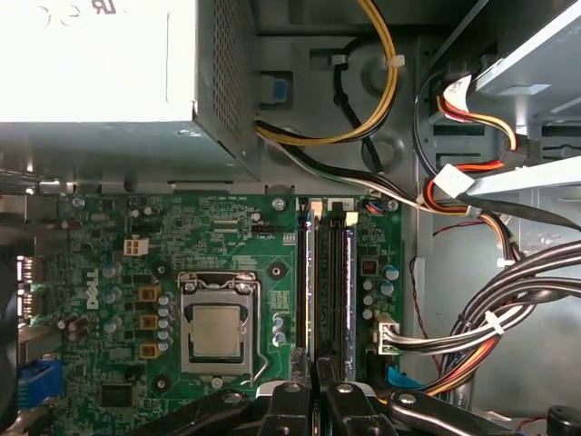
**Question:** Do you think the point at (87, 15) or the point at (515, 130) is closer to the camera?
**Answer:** The point at (87, 15)

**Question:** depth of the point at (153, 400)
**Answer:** 0.236 metres

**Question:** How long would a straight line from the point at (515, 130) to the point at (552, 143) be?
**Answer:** 0.025 metres

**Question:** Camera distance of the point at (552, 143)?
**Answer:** 0.235 metres

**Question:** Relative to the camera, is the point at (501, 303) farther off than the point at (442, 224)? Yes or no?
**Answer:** No

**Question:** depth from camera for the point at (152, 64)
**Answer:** 0.091 metres

